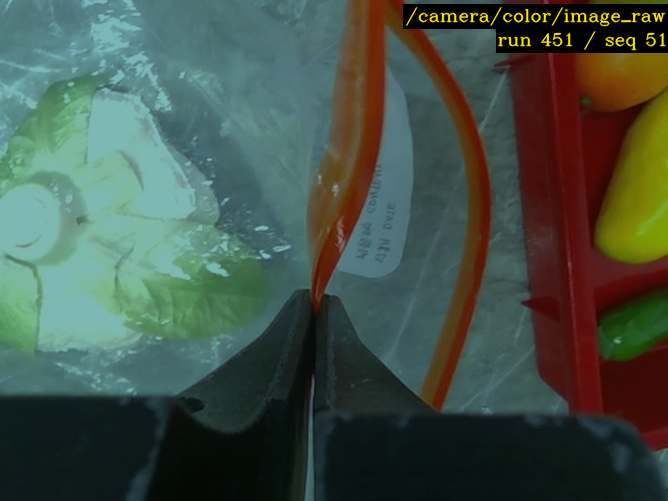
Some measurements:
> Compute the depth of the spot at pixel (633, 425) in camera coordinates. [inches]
11.8
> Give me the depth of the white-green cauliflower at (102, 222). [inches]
8.9
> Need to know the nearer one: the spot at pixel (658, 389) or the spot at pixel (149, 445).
spot at pixel (149, 445)
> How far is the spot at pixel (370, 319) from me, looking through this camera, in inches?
13.4
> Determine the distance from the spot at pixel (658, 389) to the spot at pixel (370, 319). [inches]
7.0
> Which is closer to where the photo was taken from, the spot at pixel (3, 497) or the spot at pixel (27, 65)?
spot at pixel (3, 497)
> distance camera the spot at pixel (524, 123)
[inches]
12.4
